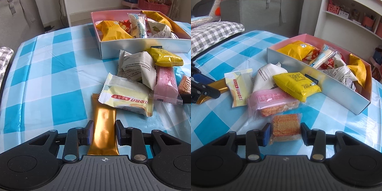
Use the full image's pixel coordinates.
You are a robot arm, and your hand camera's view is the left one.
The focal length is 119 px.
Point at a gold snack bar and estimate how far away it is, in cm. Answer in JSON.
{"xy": [104, 127], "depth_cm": 14.5}
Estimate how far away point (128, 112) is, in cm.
18.2
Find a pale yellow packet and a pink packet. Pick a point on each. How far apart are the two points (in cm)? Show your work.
Pale yellow packet: pixel (127, 98), depth ≈ 18.0 cm
Pink packet: pixel (165, 84), depth ≈ 17.0 cm
Gap in the image plane ≈ 6.5 cm
Depth gap = 18.0 - 17.0 = 1.0 cm
Distance = sqrt(gap in the image plane^2 + depth gap^2) = sqrt(6.5^2 + 1.0^2) = 6.6 cm
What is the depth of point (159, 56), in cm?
17.9
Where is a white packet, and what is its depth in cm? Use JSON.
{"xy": [137, 67], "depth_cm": 18.3}
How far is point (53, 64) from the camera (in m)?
0.242
